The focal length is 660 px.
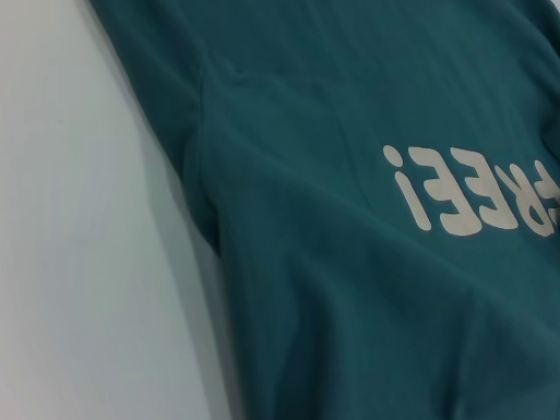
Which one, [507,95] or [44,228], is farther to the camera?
[507,95]

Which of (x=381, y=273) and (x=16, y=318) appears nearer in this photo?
(x=16, y=318)

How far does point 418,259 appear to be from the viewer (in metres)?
0.245

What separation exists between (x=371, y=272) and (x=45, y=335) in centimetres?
11.4

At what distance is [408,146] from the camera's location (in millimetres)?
346

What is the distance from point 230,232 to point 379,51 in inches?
7.91

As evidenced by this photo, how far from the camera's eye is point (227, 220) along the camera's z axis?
224 mm

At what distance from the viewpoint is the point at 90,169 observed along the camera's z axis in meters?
0.220

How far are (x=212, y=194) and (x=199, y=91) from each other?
47 mm

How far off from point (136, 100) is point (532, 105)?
1.077 feet

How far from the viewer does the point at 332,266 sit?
23.3 cm

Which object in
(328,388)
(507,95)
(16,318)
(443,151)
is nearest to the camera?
(16,318)

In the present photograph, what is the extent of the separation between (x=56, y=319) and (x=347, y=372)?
9.1 cm

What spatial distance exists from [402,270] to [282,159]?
0.063m

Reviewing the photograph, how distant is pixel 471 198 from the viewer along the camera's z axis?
356 millimetres

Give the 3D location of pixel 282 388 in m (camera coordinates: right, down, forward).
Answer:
(0.001, 0.055, 0.201)

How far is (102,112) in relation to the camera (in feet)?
0.778

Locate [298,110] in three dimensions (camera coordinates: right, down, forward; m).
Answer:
(0.008, -0.044, 0.297)

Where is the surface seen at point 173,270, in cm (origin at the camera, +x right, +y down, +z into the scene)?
(-3.5, 2.0, 21.8)

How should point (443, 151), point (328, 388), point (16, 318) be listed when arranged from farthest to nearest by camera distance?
point (443, 151), point (328, 388), point (16, 318)

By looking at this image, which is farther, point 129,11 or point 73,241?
point 129,11

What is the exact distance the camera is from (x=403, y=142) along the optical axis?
0.345 metres

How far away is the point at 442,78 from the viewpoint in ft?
1.361
